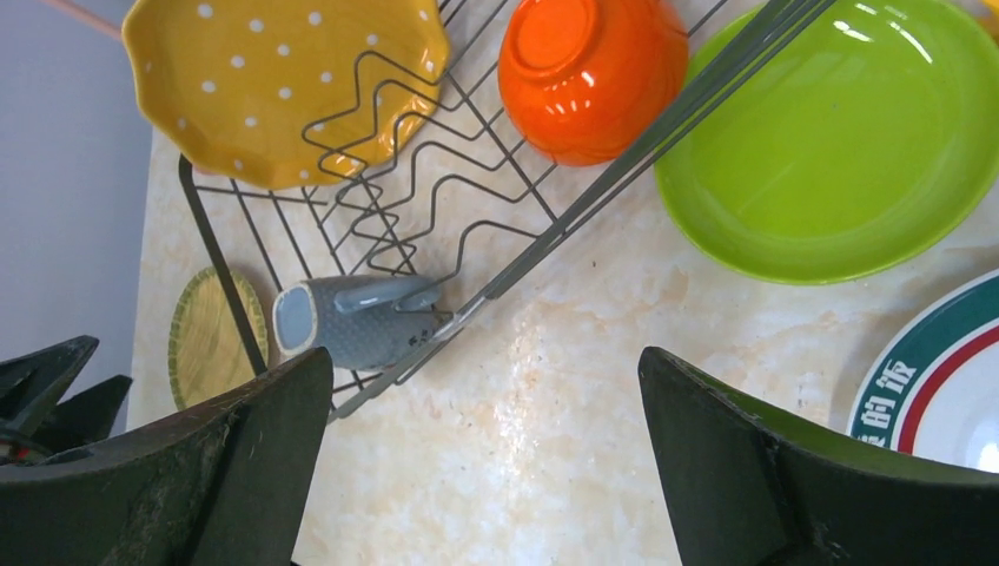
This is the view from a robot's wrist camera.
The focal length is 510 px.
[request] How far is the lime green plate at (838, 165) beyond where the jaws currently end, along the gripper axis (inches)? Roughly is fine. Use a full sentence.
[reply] In the pointing direction, the distance still to close between the jaws and the lime green plate at (838, 165) is 5 in.
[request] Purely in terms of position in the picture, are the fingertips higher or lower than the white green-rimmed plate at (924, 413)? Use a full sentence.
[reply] In the picture, the fingertips appear higher than the white green-rimmed plate at (924, 413).
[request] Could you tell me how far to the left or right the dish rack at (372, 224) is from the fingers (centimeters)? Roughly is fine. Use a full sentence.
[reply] In the left-right direction, the dish rack at (372, 224) is displaced from the claw by 10 cm to the left.
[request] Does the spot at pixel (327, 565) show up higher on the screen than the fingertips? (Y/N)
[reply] N.
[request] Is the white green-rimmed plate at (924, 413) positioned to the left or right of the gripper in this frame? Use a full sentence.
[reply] In the photo, the white green-rimmed plate at (924, 413) is found to the right of the gripper.
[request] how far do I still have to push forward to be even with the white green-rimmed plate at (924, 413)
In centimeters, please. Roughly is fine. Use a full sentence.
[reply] Counting only the direction the gripper points, the white green-rimmed plate at (924, 413) is ahead of the jaw tips by 2 cm.
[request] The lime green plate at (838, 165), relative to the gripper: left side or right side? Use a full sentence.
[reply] Relative to the end effector, the lime green plate at (838, 165) falls on the right.
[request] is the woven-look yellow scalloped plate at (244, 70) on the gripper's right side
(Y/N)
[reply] N
